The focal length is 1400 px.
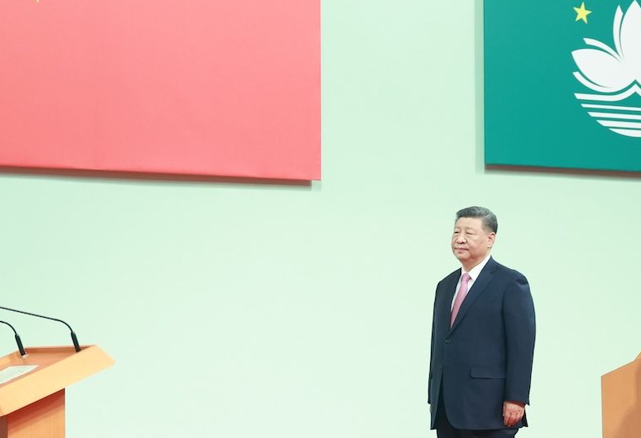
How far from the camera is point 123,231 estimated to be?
6.77 meters

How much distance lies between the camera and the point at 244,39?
22.9ft

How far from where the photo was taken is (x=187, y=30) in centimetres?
689

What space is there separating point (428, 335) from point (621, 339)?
1154 mm

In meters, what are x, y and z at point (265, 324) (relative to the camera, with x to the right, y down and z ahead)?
(-0.27, 0.52, 7.00)

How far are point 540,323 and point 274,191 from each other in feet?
5.39

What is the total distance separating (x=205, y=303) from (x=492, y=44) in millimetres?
2078

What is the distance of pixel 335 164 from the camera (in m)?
7.19

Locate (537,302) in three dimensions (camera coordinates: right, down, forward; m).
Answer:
(1.17, 0.45, 7.52)

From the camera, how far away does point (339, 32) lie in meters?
7.25

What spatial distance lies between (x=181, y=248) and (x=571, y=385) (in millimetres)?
2265

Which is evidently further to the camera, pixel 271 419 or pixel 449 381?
pixel 271 419

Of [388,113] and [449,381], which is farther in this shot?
[388,113]

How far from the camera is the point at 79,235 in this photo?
264 inches

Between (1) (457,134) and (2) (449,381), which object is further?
(1) (457,134)

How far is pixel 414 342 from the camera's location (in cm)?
725

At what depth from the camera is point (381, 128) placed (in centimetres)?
729

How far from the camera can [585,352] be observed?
24.8ft

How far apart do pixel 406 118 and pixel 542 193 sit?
2.86 ft

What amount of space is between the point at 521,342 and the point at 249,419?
85.2 inches

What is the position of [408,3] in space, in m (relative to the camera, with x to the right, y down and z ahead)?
(0.46, -1.12, 7.38)
